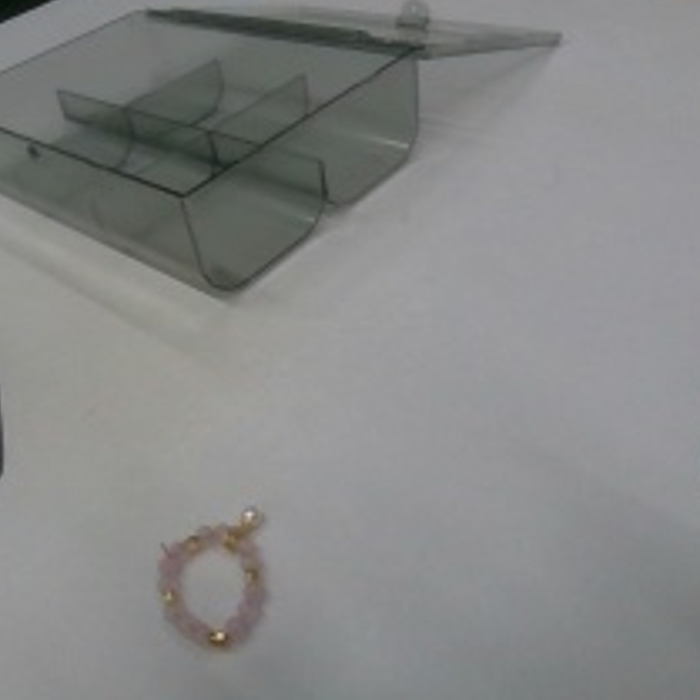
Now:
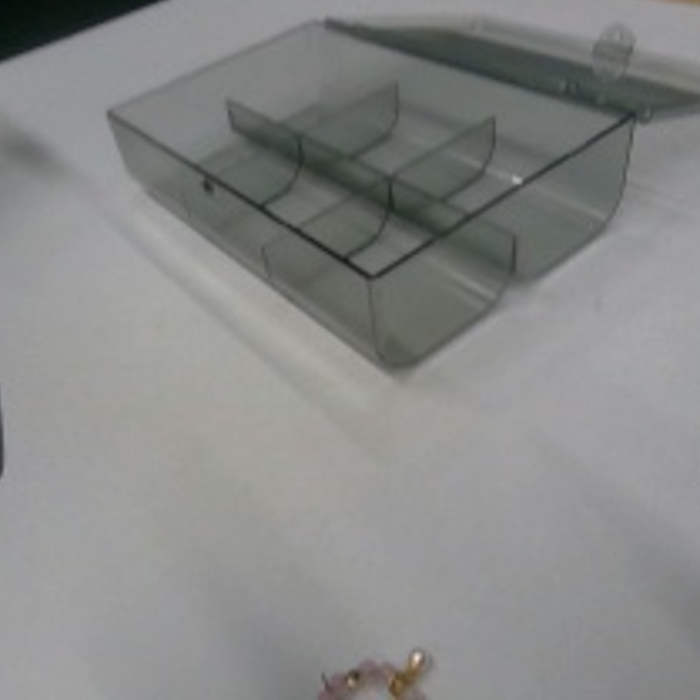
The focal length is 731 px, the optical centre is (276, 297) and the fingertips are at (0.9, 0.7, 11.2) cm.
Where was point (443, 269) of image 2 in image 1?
[263, 202]
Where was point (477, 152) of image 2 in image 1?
[292, 107]
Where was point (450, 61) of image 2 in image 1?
[259, 31]
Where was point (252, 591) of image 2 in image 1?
[97, 494]
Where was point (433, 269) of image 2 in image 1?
[254, 203]
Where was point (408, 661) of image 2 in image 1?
[241, 518]
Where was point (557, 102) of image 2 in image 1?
[351, 50]
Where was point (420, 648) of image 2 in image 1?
[252, 506]
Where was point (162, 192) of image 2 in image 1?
out of view
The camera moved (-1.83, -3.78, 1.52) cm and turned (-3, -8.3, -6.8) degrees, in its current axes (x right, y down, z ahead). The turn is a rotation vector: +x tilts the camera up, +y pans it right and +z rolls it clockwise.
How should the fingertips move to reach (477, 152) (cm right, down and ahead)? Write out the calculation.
Match in image 1: (292, 107)
Lens distortion: small
With the camera's turn undone = (292, 107) rotated by (3, 8.3, 6.8) degrees = (425, 72)
Shift in y = 72 − 152 = -80 px
Pixels from centre = 72 − 297 = -225 px
Depth = (focal length × move down − pixels from centre × move ahead) / shift = (731 × (-3.78) − (-225) × 1.52) / (-80) = (-2763.18 − (-342)) / (-80) = -2421.18 / (-80) = 30.3 cm
Right of the camera = (x − centre x) × depth / focal length = (477 − 276) × 30.3 / 731 = 8.3 cm
Down from the camera = (y − centre y) × depth / focal length = (152 − 297) × 30.3 / 731 = -6.0 cm
Offset = (right, down, depth) − fingertips = (8.3, -6.0, 30.3) − (0.9, 0.7, 11.2) = (7.4, -6.7, 19.1) cm
If I closed now, would that point be between the fingertips? no
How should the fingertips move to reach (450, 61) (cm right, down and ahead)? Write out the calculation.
Match in image 1: (259, 31)
Lens distortion: small
With the camera's turn undone = (259, 31) rotated by (3, 8.3, 6.8) degrees = (401, -10)
Shift in y = -10 − 61 = -71 px
Pixels from centre = -10 − 297 = -307 px
Depth = (focal length × move down − pixels from centre × move ahead) / shift = (731 × (-3.78) − (-307) × 1.52) / (-71) = (-2763.18 − (-466.64)) / (-71) = -2296.54 / (-71) = 32.3 cm
Right of the camera = (x − centre x) × depth / focal length = (450 − 276) × 32.3 / 731 = 7.7 cm
Down from the camera = (y − centre y) × depth / focal length = (61 − 297) × 32.3 / 731 = -10.4 cm
Offset = (right, down, depth) − fingertips = (7.7, -10.4, 32.3) − (0.9, 0.7, 11.2) = (6.8, -11.1, 21.1) cm
If I closed now, would that point be between the fingertips? no
